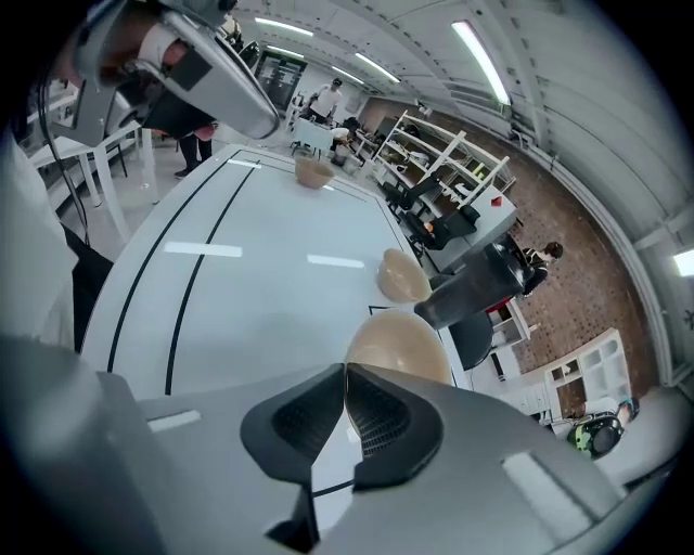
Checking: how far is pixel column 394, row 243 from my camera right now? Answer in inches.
Estimated at 17.6in.
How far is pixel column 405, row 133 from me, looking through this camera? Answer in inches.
Depth: 110.3in.
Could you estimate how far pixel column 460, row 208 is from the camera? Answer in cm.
Around 199.7cm.
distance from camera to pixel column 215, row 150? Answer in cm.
Roughly 134.5cm.
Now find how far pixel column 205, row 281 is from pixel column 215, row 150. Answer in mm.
About 2441mm, straight-line.
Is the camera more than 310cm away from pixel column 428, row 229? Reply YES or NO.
NO
